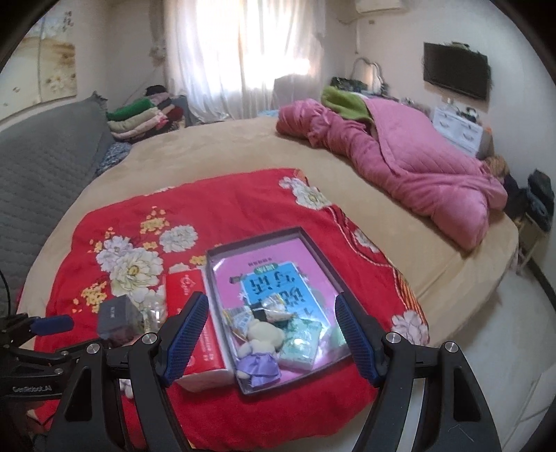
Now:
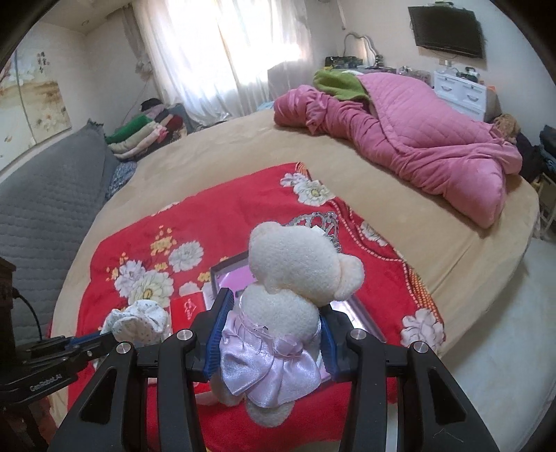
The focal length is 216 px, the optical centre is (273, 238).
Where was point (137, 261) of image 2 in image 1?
[124, 238]
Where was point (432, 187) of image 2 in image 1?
[421, 208]
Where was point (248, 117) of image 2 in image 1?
[250, 121]
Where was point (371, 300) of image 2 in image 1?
[364, 298]
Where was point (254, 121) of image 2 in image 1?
[255, 125]
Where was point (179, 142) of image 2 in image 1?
[177, 132]
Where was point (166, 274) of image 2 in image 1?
[155, 253]
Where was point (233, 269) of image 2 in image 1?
[229, 256]
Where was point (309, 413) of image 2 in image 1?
[303, 403]
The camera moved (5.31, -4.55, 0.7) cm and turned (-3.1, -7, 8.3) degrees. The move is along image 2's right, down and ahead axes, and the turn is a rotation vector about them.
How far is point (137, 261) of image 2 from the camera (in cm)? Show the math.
In image 1: (124, 238)
Lens distortion: too large to triangulate
Depth by eye ≈ 57.6 cm
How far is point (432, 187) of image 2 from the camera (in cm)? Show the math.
In image 1: (421, 208)
Lens distortion: too large to triangulate
Depth by eye ≈ 46.9 cm
